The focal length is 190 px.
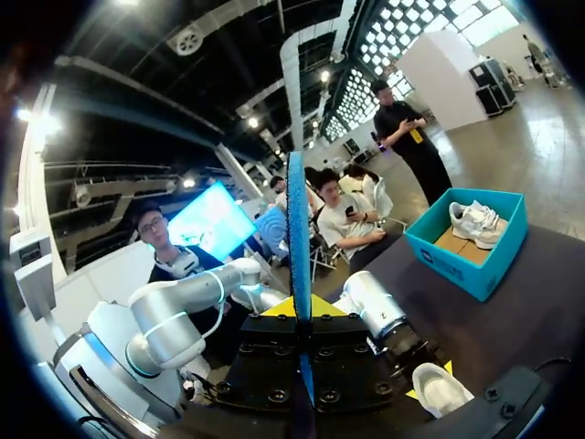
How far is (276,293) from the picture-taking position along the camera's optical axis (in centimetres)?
62.2

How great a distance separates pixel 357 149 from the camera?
6507 millimetres

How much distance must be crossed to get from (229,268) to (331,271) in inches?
95.57

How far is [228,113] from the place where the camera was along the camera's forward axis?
4638 mm

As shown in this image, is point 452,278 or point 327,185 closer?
point 452,278

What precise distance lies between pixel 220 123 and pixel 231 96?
3.338ft

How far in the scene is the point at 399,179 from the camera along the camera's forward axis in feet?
13.199

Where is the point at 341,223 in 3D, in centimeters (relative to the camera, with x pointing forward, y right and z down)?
(156.6, 29.4, -1.1)

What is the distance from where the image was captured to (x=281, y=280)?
3.905 m

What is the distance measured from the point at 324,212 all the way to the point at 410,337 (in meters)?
1.358

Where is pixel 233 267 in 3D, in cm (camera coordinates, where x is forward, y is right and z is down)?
(58.2, -23.3, 13.8)

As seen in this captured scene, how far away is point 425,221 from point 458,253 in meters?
0.183

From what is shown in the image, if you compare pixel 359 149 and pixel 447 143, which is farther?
pixel 359 149

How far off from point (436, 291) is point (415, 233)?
0.783ft

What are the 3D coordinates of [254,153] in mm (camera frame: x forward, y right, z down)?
(6910, -1974, -2774)

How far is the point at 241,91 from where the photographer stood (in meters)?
4.054

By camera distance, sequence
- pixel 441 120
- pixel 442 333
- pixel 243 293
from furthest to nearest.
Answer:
pixel 441 120 → pixel 243 293 → pixel 442 333

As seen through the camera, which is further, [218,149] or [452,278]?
[218,149]

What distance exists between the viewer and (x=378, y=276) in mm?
766

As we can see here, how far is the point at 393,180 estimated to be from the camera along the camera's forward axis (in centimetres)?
429.9

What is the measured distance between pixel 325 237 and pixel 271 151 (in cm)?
634.5

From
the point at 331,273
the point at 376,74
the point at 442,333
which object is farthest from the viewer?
the point at 376,74

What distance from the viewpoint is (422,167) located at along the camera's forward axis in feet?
4.721
